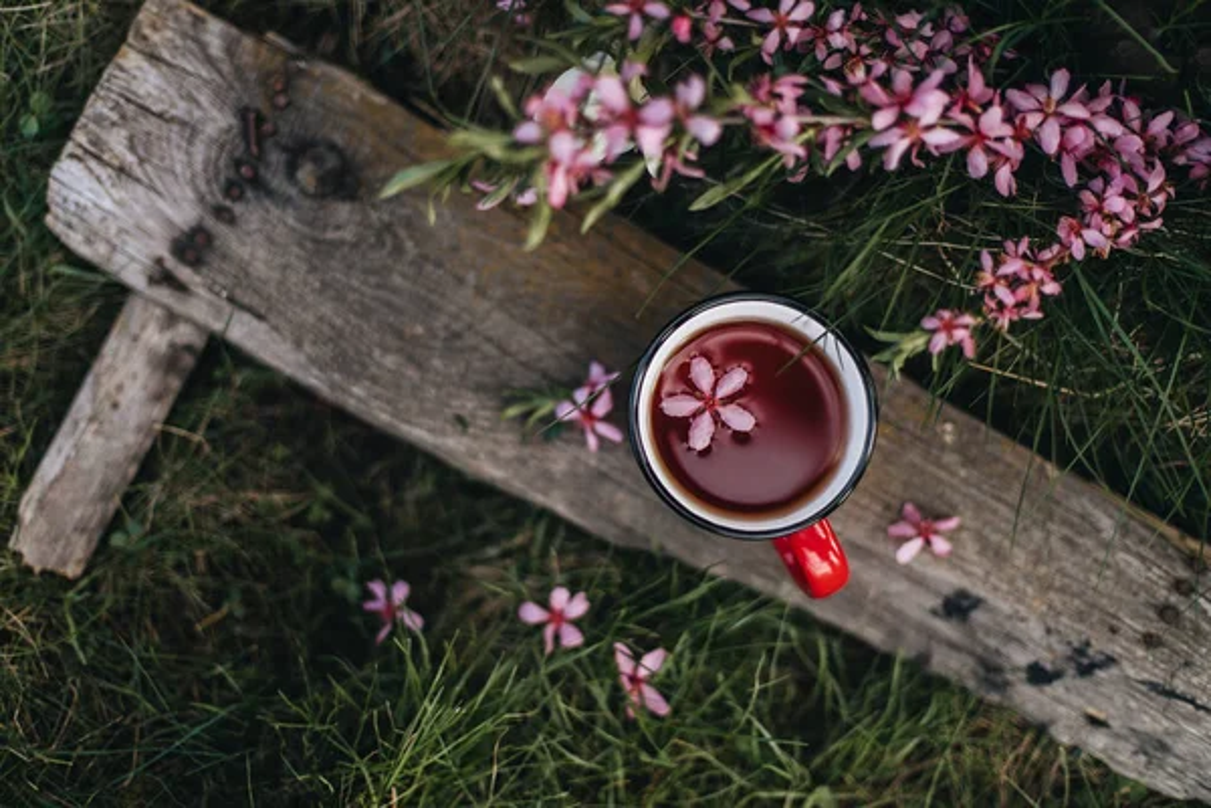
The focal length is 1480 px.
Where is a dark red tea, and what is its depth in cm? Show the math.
Position in the image: (755, 441)
Edge pixels: (701, 334), (798, 503)
Apparent size = √((798 − 701)² + (503 − 334)²) = 195 px
Physical size ≈ 6.9 cm
Distance from the camera = focal length × physical size / apparent size = 1480 × 6.9 / 195 = 52.4 cm
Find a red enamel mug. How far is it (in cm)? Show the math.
Position in the image: (763, 435)
Edge pixels: (695, 306), (840, 588)
Apparent size = √((840 − 695)² + (588 − 306)²) = 317 px
Physical size ≈ 11.0 cm
Distance from the camera = focal length × physical size / apparent size = 1480 × 11.0 / 317 = 51.4 cm
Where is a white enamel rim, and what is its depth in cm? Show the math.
Position in the image: (850, 392)
Edge pixels: (650, 348), (862, 471)
Apparent size = √((862 − 650)² + (471 − 348)²) = 245 px
Physical size ≈ 8.4 cm
Distance from the camera = focal length × physical size / apparent size = 1480 × 8.4 / 245 = 50.7 cm
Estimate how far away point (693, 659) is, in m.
0.624
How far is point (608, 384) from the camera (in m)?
0.529
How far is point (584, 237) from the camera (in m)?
0.541
